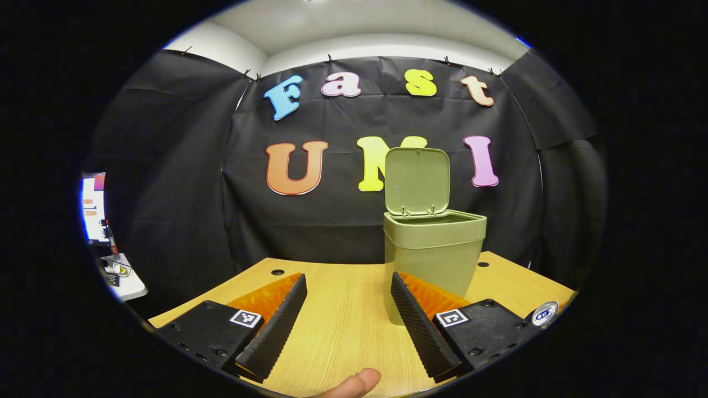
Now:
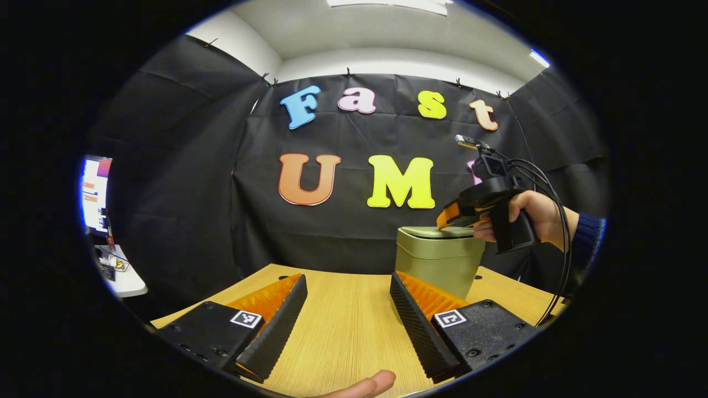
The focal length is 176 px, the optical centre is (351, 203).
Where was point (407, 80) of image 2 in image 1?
[392, 60]
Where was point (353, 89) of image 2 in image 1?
[336, 75]
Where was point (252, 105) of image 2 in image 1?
[236, 102]
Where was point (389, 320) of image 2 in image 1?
[380, 314]
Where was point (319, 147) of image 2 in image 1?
[306, 135]
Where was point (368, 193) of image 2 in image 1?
[359, 177]
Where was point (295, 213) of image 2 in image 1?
[285, 204]
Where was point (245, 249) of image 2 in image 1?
[241, 245]
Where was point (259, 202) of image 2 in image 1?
[250, 195]
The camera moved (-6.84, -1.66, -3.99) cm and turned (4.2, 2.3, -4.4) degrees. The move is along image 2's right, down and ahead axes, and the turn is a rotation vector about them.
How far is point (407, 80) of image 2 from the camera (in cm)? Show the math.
In image 1: (392, 60)
Lens distortion: too large to triangulate
Estimated depth ≈ 84.7 cm
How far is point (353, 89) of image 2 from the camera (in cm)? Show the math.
In image 1: (336, 75)
Lens distortion: too large to triangulate
Estimated depth ≈ 87.0 cm
